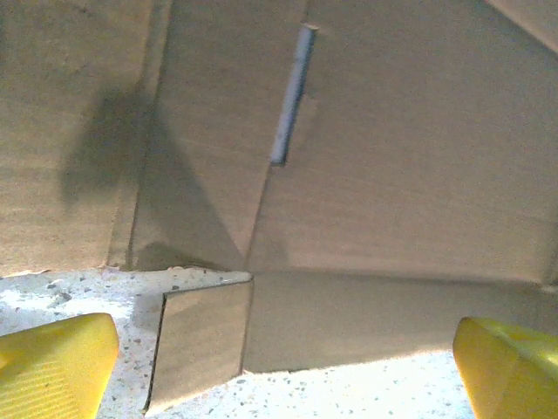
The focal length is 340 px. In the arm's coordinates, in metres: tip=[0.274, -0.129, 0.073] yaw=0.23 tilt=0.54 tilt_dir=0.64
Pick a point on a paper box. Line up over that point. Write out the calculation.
Paper box: pixel (392, 175)
Going straight down, the gripper lands at: (214, 255)
Offset right in the image ≈ 0.096 m
Offset up in the image ≈ 0.029 m
Image right, in the arm's axes = (cos(yaw), sin(yaw)) = (cos(0.23), sin(0.23)) = (0.974, 0.228)
Image up, in the arm's axes = (-sin(yaw), cos(yaw)) = (-0.228, 0.974)
Move = offset right × image right + offset up × image up = 0.096 × (0.974, 0.228) + 0.029 × (-0.228, 0.974) = (0.087, 0.050) m
Target = tip + move = (0.274, -0.129) + (0.087, 0.050) = (0.361, -0.079) m
Length of the move = √(0.087² + 0.050²) = 0.100 m
Lined up already (within 0.02 m)? 0.100 ≥ 0.02, so no
